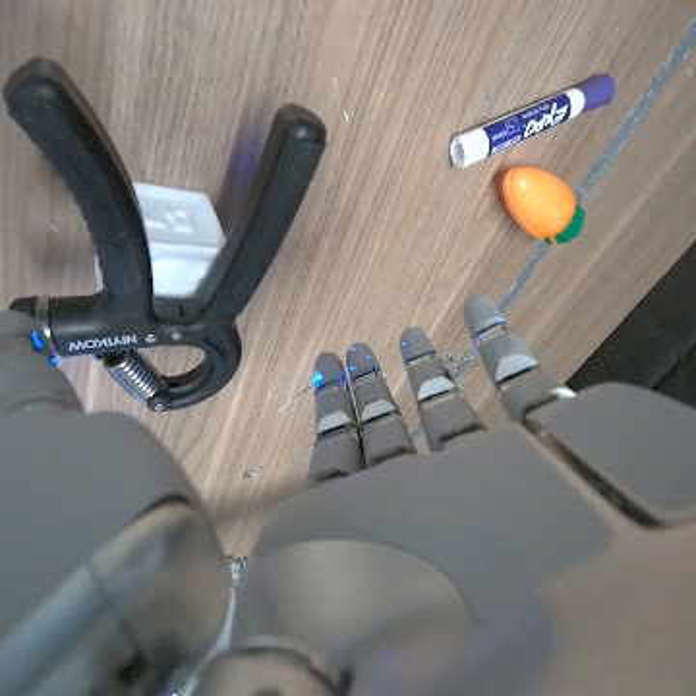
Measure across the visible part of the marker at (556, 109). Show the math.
Actual span ~ 12.1 cm
Opposite edges: (449, 156), (615, 84)
Span in pixels = sqrt((615 - 449)**2 + (156 - 84)**2) = 181 px
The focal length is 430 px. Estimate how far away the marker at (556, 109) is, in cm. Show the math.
Depth = focal length * actual span / span in pixels = 430 * 12.1 / 181 = 28.7 cm
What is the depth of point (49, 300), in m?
0.18
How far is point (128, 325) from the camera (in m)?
0.18
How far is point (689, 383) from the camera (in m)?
0.51
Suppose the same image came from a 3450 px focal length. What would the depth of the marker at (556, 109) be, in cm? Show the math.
Depth = focal length * actual span / span in pixels = 3450 * 12.1 / 181 = 230.6 cm
